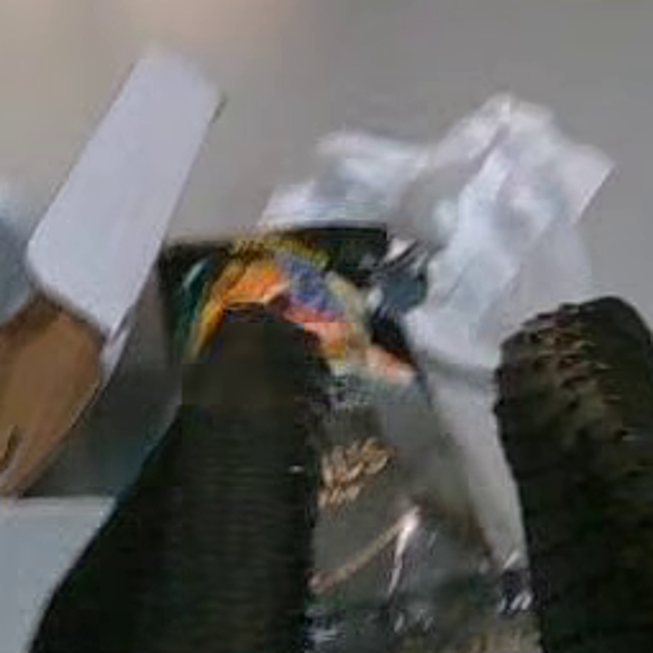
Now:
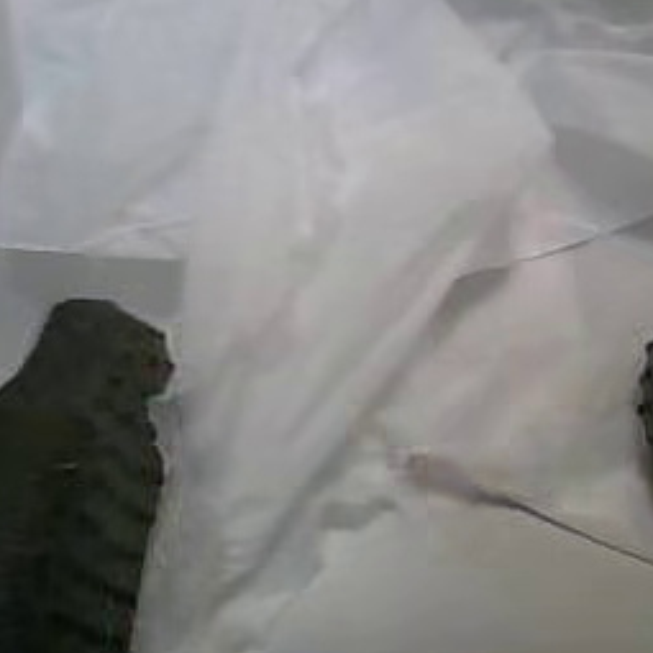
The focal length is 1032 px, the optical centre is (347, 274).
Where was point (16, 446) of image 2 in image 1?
on the gripper
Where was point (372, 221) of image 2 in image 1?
out of view
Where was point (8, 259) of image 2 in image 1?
out of view
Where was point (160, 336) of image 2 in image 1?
out of view
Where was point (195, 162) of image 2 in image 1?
out of view
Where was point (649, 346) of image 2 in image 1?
out of view
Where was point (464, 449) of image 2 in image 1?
out of view
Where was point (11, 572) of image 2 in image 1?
on the gripper
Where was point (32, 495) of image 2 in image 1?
on the gripper
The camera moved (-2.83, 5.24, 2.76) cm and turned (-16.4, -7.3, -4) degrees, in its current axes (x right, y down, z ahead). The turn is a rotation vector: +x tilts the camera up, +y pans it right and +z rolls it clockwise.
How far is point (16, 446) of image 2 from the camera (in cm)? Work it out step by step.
Same point in image 1: it moves with the camera, so can't triangulate
Depth ~ 7.3 cm
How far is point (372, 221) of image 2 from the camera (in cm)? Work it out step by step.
Same point in image 1: out of view, so can't triangulate
Depth ~ 9.9 cm
